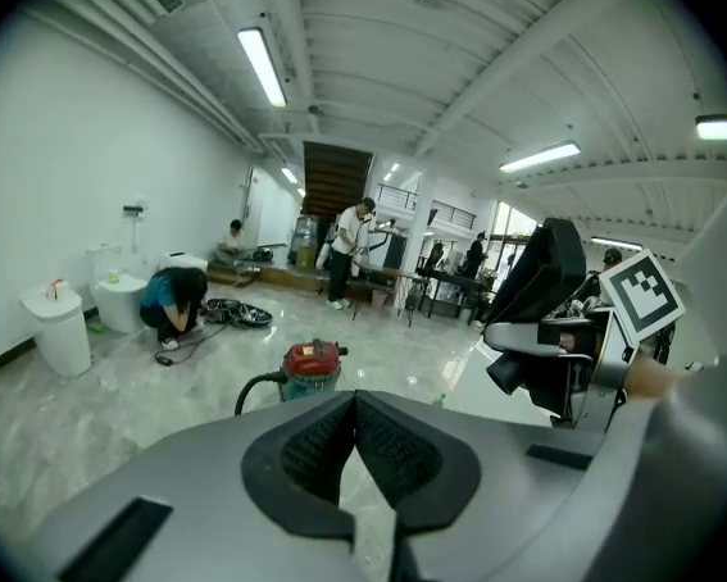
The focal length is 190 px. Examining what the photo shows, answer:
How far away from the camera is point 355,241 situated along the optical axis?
8.454 feet

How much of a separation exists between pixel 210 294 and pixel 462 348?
3.44 metres

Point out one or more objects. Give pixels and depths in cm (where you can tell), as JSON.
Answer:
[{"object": "white beamed ceiling", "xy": [458, 48]}, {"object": "white wall", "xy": [59, 191]}, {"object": "dark staircase", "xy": [331, 177], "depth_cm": 360.4}]

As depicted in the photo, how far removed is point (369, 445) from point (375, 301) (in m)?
3.29

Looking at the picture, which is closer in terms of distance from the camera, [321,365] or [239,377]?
[321,365]

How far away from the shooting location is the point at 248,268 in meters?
2.94

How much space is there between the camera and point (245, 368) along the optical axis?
1207mm

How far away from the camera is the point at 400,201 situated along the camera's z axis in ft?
13.47

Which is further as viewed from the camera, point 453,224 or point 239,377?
point 453,224

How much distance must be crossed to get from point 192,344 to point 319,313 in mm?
1497

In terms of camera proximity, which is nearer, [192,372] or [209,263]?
[192,372]

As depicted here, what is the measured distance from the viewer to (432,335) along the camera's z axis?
2.66 meters

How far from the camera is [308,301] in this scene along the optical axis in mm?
2767

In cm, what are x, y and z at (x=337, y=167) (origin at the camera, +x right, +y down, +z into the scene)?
(-47.0, -237.2, 336.4)

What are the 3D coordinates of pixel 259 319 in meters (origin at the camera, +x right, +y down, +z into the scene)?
(-1.027, 0.282, 1.766)

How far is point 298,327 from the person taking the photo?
6.527ft

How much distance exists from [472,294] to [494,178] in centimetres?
226.3

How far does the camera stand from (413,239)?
3.35 m
